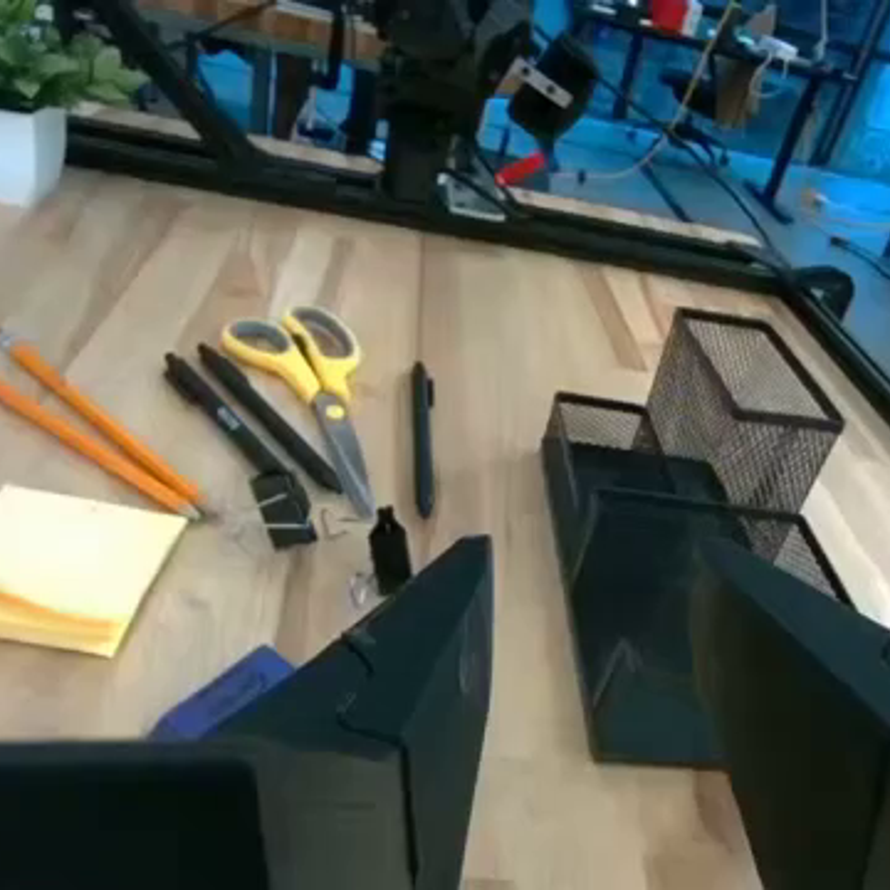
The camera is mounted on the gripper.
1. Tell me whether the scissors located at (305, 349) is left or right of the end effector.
Left.
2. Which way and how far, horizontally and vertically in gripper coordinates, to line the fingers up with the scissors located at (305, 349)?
5.7 in to the left, 2.4 in down.
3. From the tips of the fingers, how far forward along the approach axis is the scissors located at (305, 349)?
14.6 in.
